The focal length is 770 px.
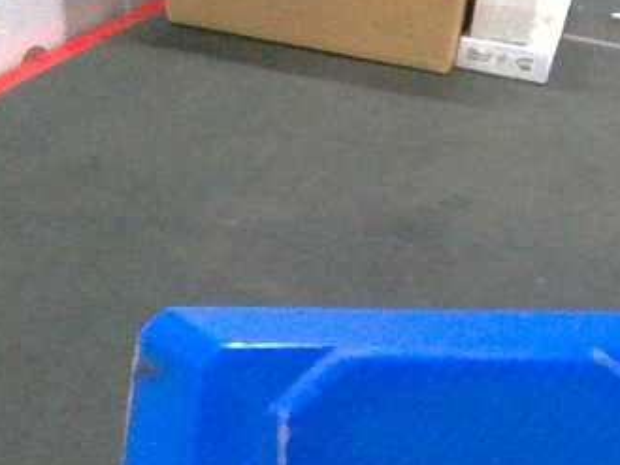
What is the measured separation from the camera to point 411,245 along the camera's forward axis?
0.719 meters

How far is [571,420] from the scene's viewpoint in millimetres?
63

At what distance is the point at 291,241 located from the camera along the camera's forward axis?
70.7 centimetres

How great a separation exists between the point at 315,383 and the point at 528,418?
18 mm

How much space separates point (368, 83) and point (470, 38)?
0.662 feet

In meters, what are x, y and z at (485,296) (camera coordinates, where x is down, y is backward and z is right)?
(0.056, -0.648, 0.149)

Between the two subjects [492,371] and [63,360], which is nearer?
[492,371]

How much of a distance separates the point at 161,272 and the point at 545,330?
59.2 cm

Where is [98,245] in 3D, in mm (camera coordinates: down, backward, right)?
(13, -671, -185)

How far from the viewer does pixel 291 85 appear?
1.082m

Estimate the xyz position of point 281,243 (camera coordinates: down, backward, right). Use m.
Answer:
(0.012, -0.701, -0.026)

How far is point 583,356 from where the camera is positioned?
0.065 meters

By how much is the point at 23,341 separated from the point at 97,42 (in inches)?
28.50

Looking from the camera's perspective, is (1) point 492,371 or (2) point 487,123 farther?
(2) point 487,123

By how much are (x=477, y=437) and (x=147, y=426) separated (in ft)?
0.095

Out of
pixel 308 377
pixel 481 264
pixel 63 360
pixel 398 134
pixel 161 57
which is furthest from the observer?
pixel 161 57

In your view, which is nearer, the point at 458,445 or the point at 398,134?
the point at 458,445

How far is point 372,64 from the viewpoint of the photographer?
3.907ft

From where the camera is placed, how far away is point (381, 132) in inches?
37.73

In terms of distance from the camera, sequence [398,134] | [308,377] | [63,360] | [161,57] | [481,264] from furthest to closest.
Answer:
[161,57] → [398,134] → [481,264] → [63,360] → [308,377]

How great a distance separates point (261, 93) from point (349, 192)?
295 millimetres

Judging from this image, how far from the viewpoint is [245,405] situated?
2.58 inches

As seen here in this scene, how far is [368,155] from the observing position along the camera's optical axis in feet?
2.941
